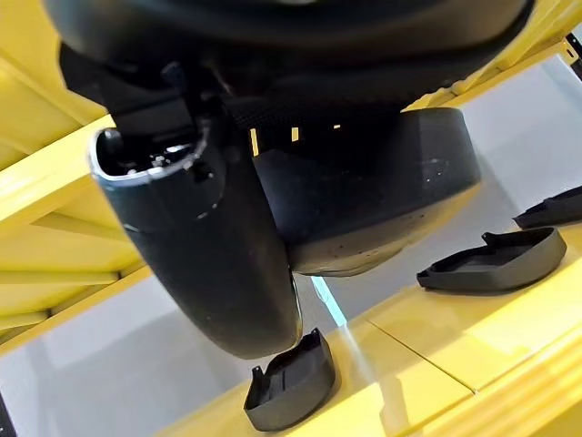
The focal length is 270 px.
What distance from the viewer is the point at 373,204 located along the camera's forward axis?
2.69 inches

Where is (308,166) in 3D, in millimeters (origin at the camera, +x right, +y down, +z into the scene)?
(5, -15, 71)

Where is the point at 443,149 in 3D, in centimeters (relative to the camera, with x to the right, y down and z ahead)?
(4.0, -2.0, 7.2)

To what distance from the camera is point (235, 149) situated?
0.06m

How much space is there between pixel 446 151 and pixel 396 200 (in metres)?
0.02

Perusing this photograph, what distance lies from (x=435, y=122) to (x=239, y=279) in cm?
6.3

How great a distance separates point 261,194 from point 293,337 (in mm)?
47

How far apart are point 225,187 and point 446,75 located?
0.05m

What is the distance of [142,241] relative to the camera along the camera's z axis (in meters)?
0.06

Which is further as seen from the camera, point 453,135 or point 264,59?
point 453,135

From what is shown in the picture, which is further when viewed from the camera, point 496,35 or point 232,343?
point 232,343

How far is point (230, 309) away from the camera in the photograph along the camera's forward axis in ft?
0.22

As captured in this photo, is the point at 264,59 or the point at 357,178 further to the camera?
the point at 357,178

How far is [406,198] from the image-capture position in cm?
6.8

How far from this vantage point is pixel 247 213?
5.8cm

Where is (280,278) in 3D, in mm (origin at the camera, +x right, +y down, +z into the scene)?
(-3, 13, 70)

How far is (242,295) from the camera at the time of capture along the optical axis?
2.60 inches

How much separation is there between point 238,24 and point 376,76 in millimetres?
26

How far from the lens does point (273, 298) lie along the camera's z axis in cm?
7.0

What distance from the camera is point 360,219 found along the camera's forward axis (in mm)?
68
